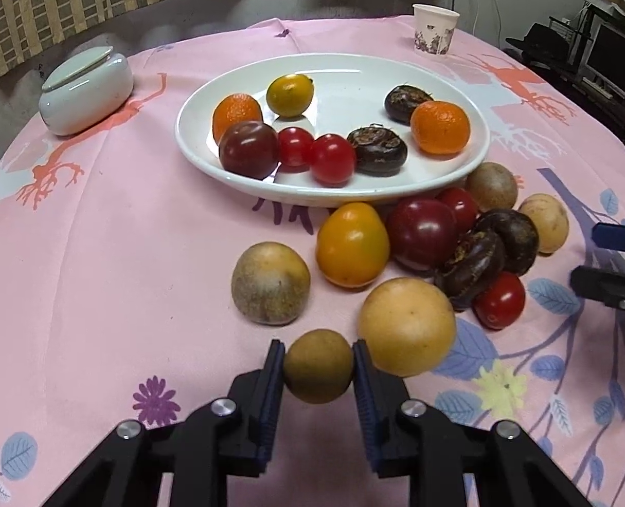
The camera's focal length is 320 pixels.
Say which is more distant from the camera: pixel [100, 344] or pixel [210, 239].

pixel [210, 239]

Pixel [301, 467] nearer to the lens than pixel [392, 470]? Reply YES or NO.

NO

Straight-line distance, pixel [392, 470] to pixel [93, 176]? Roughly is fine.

30 centimetres

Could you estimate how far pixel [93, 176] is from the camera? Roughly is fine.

23 centimetres

